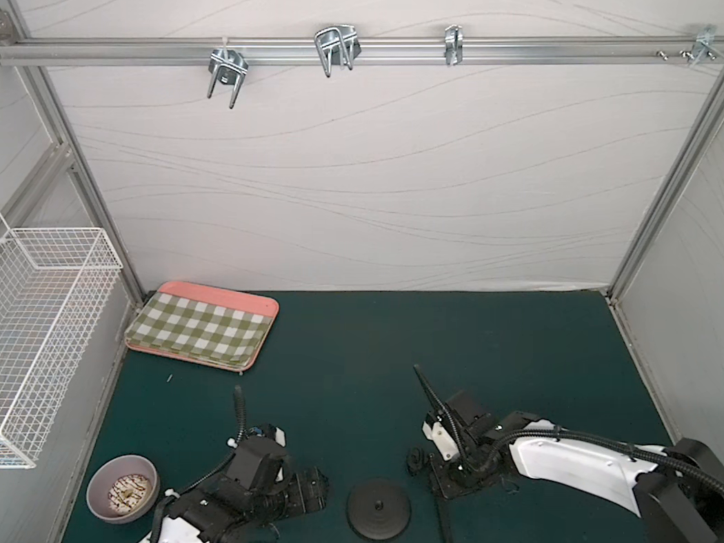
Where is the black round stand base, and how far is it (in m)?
(374, 510), 0.882 m
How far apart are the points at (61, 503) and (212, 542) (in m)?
0.558
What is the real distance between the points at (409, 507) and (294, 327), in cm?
49.7
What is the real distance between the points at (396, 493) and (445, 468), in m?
0.137
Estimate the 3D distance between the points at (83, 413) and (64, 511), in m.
0.197
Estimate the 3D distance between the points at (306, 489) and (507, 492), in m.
0.299
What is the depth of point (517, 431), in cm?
66.3
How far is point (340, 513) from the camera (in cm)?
89.5
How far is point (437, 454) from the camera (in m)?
0.838
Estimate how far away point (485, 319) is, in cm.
120.3
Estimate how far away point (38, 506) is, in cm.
88.2
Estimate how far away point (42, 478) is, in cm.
89.0
